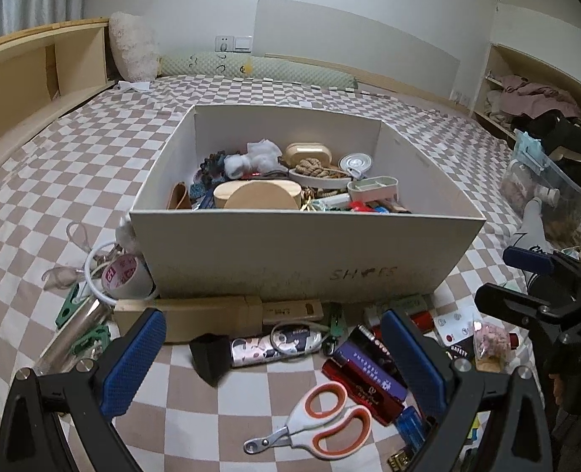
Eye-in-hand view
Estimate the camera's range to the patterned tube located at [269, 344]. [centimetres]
I'd estimate 20 cm.
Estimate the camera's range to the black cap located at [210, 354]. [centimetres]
I'd estimate 17 cm.
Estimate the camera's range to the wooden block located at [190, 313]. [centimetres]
I'd estimate 18 cm.
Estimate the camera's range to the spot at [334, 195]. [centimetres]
I'd estimate 31 cm.
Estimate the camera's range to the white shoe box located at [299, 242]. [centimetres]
I'd estimate 18 cm.
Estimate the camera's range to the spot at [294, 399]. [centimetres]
I'd estimate 17 cm.
